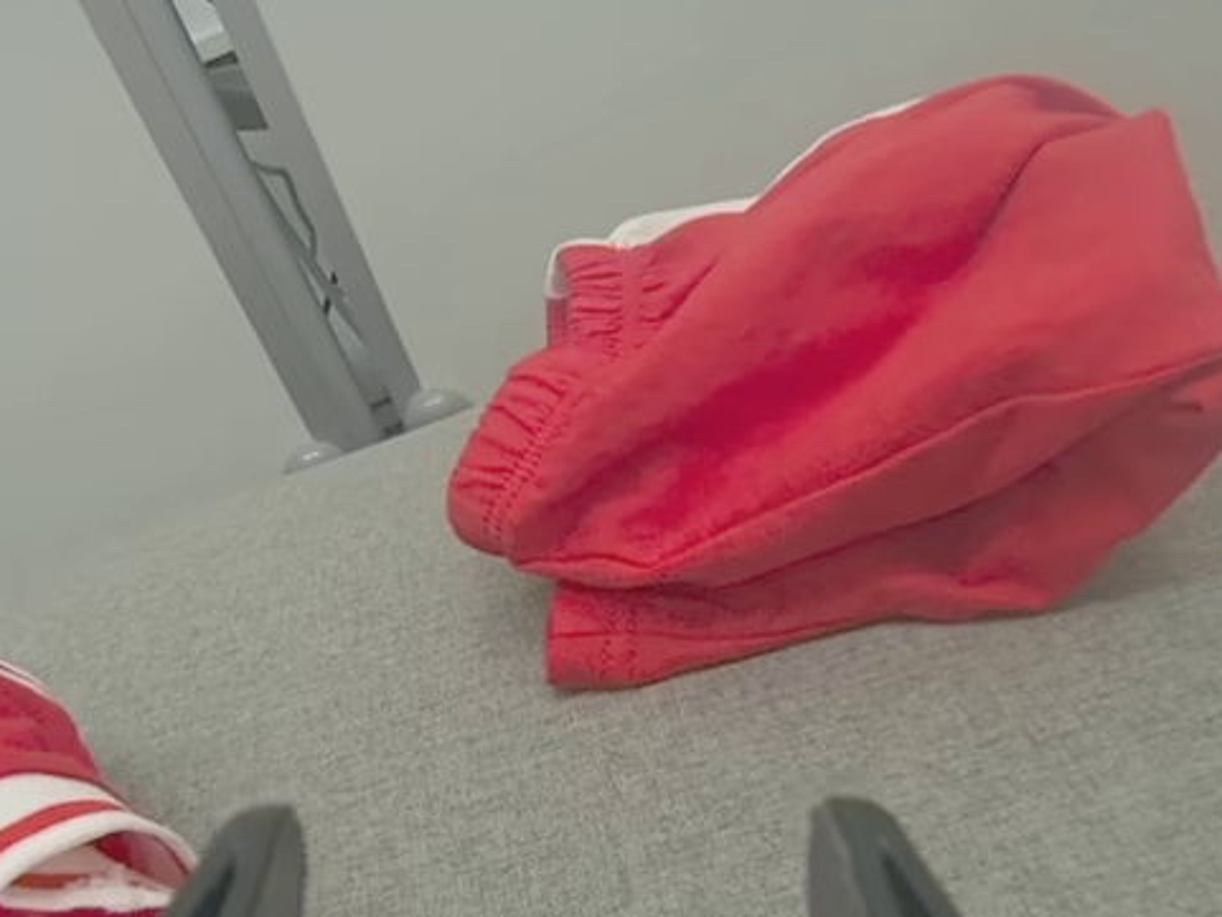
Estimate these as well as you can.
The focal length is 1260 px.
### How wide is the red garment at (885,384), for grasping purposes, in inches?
I'd put it at 3.4 in.

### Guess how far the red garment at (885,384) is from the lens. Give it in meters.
Estimated at 0.210 m.

